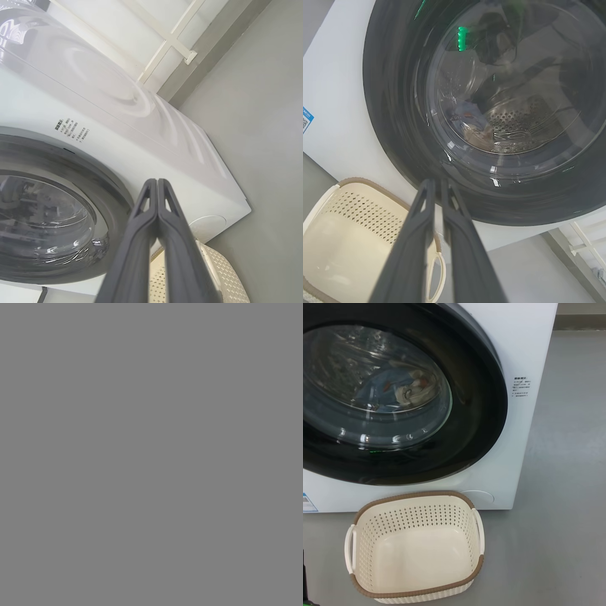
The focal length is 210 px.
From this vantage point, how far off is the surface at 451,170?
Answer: 39.3 centimeters.
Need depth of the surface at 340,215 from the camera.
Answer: 46.3 centimeters.
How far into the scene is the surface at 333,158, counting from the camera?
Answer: 45.5 centimeters.
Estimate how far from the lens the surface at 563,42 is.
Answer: 28.8 centimeters.
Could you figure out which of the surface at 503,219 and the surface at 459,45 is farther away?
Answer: The surface at 503,219.
